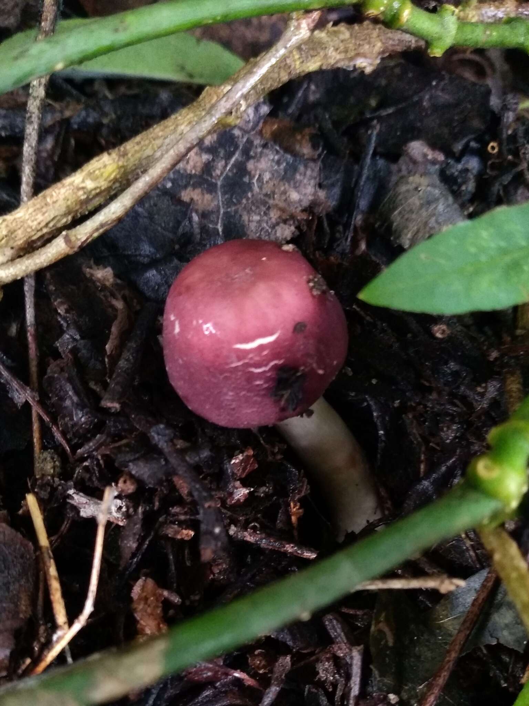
1. camera distance: the mushroom less than the white mushroom stem at pixel column 334, row 466?
Yes.
2. Range to the thin dry stick at pixel column 90, row 591? A rough figure will do.
The thin dry stick at pixel column 90, row 591 sits about 19 centimeters away.
3. The spot at pixel column 8, row 272 vs the spot at pixel column 475, row 253: is the first one farther from the camera?
Yes.
